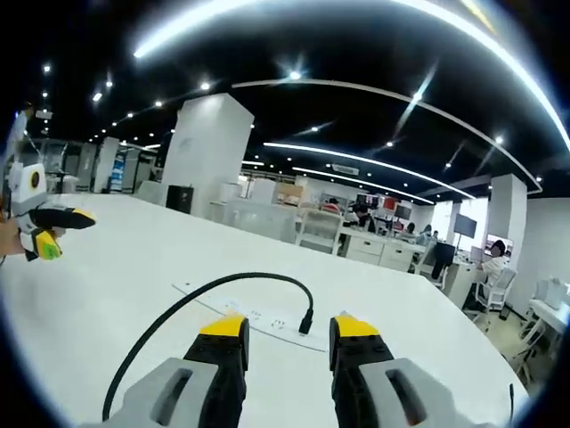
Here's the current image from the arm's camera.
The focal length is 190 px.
> distance from camera to the spot at pixel 400,300? Reply in plain English.
The range from the camera to the spot at pixel 400,300 is 44 centimetres.
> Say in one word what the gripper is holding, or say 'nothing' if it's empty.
Nothing
> please estimate depth for the spot at pixel 329,146
Reply in plain English.
The distance from the camera to the spot at pixel 329,146 is 466 centimetres.
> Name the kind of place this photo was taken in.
A large open-plan office
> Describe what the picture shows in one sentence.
A wide-angle view shows two black gripper fingers with yellow tips above a white table, where a black cable stands by a flat white strip, with desks and people in the background.
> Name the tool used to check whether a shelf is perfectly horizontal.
A spirit level
> I'd like the distance from the camera to the flat white port strip seen at 258,318. Reply in plain English.
The distance from the camera to the flat white port strip seen at 258,318 is 28 centimetres.
